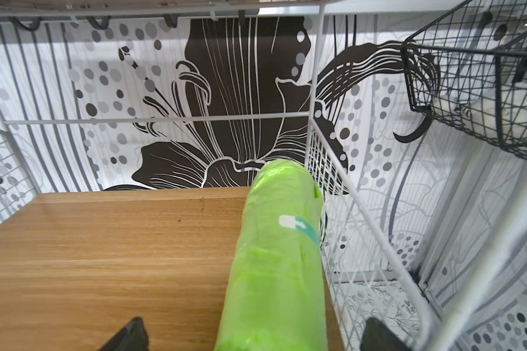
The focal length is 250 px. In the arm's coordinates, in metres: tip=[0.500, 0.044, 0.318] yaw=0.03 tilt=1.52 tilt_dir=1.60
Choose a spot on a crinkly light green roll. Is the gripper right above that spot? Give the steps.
Crinkly light green roll: pixel (271, 286)
Going straight down, the gripper lands at: (255, 331)
Gap right in the image ~ 0.007 m
Gap up in the image ~ 0.015 m
Image right, in the arm's axes = (cos(yaw), sin(yaw)) = (cos(0.03), sin(0.03)) = (1.000, 0.030)
Image up, in the arm's axes = (-sin(yaw), cos(yaw)) = (-0.030, 1.000)
Move = gap right * image right + gap up * image up = 0.007 * (1.000, 0.030) + 0.015 * (-0.030, 1.000) = (0.007, 0.015) m
Target = tip + move = (0.500, 0.044) + (0.007, 0.015) = (0.507, 0.059) m
Distance to move = sqrt(0.007**2 + 0.015**2) = 0.017 m
Lined up (within 0.02 m)? 0.017 < 0.02, so yes
